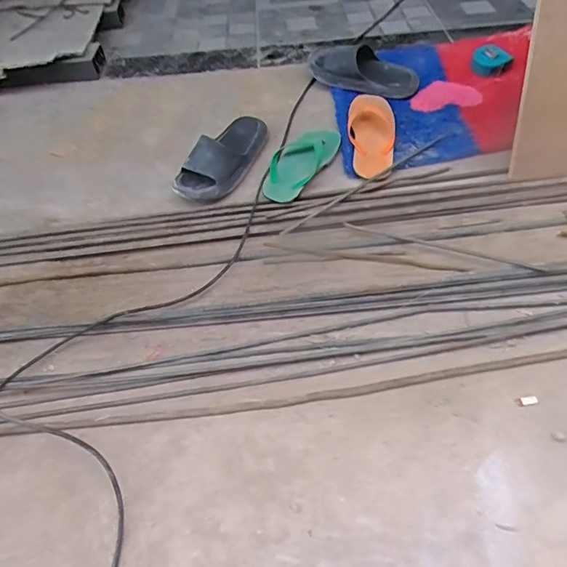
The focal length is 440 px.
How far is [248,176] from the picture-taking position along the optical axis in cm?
97.4

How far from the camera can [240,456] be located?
0.597m

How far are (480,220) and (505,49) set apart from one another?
572 millimetres

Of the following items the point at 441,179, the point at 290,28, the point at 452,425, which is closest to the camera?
the point at 452,425

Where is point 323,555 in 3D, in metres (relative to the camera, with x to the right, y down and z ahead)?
(0.046, 0.317, 0.518)

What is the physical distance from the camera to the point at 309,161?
0.949 m

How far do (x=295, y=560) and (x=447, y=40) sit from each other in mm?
1290

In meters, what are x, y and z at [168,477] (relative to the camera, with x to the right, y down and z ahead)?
(-0.152, 0.256, 0.587)

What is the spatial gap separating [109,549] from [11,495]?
172 millimetres

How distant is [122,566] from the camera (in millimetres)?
525

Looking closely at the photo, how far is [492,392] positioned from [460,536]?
0.199 metres

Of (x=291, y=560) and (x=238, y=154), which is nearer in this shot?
(x=291, y=560)

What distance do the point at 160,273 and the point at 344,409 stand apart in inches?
16.63

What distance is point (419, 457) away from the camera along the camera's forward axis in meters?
0.581

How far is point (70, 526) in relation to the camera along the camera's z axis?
0.559 metres

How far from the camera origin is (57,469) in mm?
606

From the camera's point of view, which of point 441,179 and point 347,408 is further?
point 441,179

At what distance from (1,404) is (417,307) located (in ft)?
2.162

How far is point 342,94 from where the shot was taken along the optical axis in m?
1.074

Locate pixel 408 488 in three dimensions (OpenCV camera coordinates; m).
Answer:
(0.158, 0.258, 0.559)

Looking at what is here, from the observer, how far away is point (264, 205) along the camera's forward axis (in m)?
0.896

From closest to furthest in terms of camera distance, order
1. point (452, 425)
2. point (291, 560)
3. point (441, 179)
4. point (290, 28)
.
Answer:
1. point (291, 560)
2. point (452, 425)
3. point (441, 179)
4. point (290, 28)

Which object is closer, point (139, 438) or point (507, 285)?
point (139, 438)
